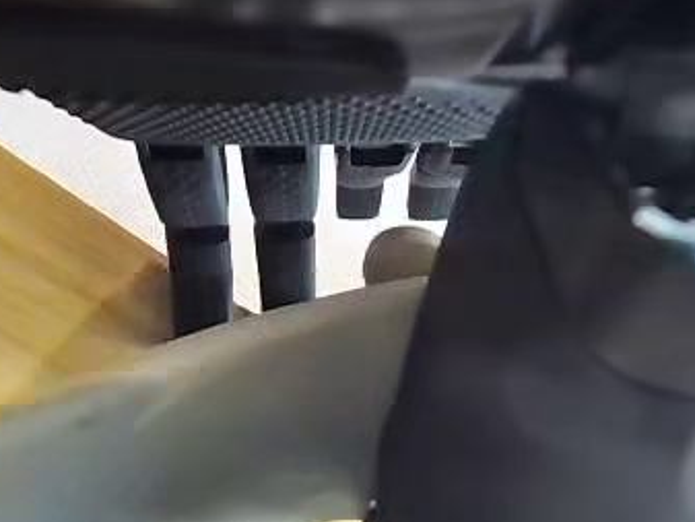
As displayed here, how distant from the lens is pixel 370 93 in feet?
0.207

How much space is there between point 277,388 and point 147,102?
3.6 cm

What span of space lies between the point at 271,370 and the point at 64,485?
0.084 ft

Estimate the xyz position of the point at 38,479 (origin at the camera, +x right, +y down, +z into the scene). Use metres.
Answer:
(-0.033, 0.024, 0.065)

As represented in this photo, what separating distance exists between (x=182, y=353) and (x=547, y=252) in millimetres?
43

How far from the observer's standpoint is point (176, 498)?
0.073 meters

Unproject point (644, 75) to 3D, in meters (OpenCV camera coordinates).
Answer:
(0.022, -0.014, 0.047)

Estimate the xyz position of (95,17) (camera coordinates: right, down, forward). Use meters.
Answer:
(-0.022, -0.021, 0.053)

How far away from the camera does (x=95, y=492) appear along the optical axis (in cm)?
6.7

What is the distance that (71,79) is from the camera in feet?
0.196

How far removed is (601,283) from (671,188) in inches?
0.43

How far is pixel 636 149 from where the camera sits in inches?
1.90

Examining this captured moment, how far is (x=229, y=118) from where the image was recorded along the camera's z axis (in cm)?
8.0

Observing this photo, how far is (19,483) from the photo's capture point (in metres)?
0.064

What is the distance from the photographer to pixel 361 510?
7.4 centimetres

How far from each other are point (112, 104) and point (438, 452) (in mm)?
51

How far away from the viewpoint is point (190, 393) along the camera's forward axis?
6.8 cm

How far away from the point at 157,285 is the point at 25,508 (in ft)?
0.427
